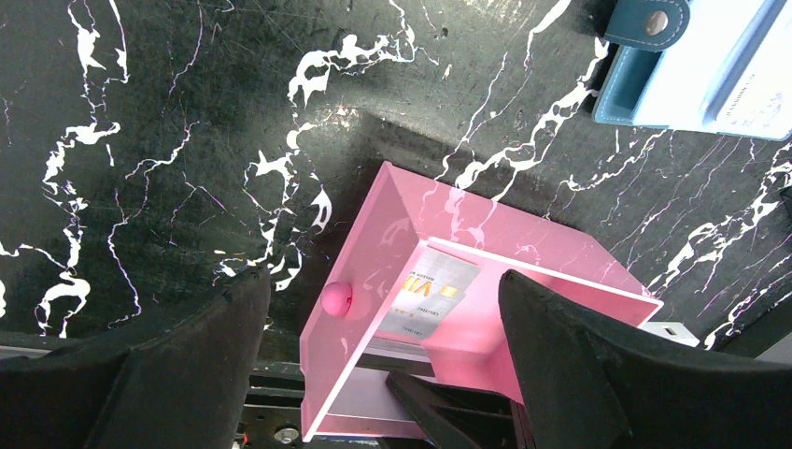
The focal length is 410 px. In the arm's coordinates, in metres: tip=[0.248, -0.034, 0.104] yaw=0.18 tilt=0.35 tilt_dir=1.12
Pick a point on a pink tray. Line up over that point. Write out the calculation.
Pink tray: pixel (419, 215)
Going straight down, the gripper lands at: (349, 170)
Offset right in the picture ≈ 0.025 m
Offset up in the picture ≈ 0.001 m
Picture right, in the arm's axes = (cos(yaw), sin(yaw)) = (cos(0.18), sin(0.18)) = (0.984, 0.179)
Picture up, in the arm's axes = (-sin(yaw), cos(yaw)) = (-0.179, 0.984)
Move = offset right × picture right + offset up × picture up = 0.025 × (0.984, 0.179) + 0.001 × (-0.179, 0.984) = (0.024, 0.005) m
New position = tip + move = (0.248, -0.034) + (0.024, 0.005) = (0.272, -0.029) m
Length of the move = √(0.024² + 0.005²) = 0.025 m
Lined up to begin with (within 0.02 m)? 0.025 ≥ 0.02, so no
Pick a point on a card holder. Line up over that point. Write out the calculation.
Card holder: pixel (700, 79)
Going straight down, the gripper lands at: (349, 170)
Offset right in the picture ≈ 0.192 m
Offset up in the picture ≈ 0.044 m
Picture right, in the arm's axes = (cos(yaw), sin(yaw)) = (cos(0.18), sin(0.18)) = (0.984, 0.179)
Picture up, in the arm's axes = (-sin(yaw), cos(yaw)) = (-0.179, 0.984)
Move = offset right × picture right + offset up × picture up = 0.192 × (0.984, 0.179) + 0.044 × (-0.179, 0.984) = (0.181, 0.078) m
New position = tip + move = (0.248, -0.034) + (0.181, 0.078) = (0.429, 0.044) m
Length of the move = √(0.181² + 0.078²) = 0.197 m
Lined up to begin with (within 0.02 m)? 0.197 ≥ 0.02, so no
